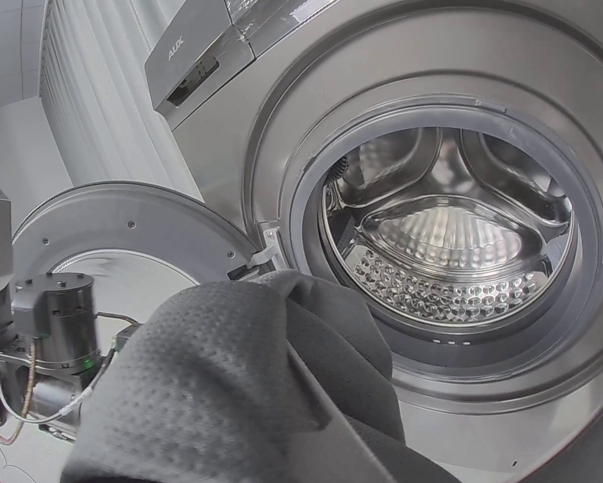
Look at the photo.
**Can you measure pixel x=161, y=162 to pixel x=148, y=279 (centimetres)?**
~122 cm

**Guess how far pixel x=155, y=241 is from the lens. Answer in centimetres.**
I'd say 30 cm.

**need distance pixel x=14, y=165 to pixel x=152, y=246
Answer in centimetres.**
Estimated: 437 cm.

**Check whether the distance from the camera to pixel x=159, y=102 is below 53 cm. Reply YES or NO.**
YES

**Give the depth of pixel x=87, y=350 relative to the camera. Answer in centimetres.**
14 cm.

